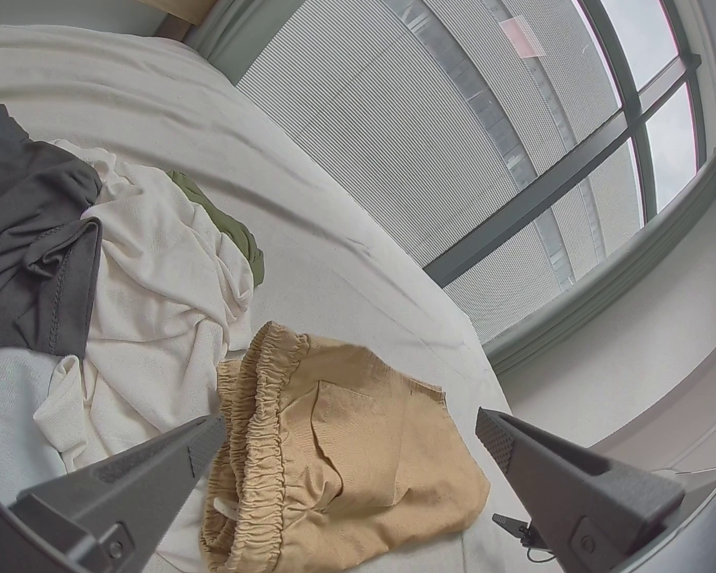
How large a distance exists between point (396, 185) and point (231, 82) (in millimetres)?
830

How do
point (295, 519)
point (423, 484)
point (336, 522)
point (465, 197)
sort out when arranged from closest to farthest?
point (295, 519)
point (336, 522)
point (423, 484)
point (465, 197)

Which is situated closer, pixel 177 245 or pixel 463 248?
pixel 177 245

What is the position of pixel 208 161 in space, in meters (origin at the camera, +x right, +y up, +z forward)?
(-0.235, 0.198, 0.362)

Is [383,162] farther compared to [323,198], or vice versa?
[383,162]

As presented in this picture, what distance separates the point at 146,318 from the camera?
141mm

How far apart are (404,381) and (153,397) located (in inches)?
14.18

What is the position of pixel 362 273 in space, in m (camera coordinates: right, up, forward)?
(0.011, 0.028, 0.598)

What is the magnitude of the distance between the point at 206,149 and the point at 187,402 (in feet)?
1.357

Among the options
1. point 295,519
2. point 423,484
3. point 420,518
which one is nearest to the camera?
point 295,519

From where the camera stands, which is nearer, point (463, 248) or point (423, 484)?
point (423, 484)

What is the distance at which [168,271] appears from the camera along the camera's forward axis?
162 mm

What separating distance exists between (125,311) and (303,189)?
560 millimetres

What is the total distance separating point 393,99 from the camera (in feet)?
3.206

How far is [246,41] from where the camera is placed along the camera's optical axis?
692 mm

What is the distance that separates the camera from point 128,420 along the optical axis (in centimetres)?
11.1

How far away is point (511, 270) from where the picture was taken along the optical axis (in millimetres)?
1470

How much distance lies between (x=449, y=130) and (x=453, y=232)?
0.534 metres

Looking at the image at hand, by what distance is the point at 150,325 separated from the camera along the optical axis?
0.464ft

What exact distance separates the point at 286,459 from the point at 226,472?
0.040 m

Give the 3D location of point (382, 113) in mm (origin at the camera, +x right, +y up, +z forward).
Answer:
(109, 730, 1008)

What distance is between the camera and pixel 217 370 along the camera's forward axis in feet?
0.555

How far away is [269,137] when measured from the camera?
0.703m
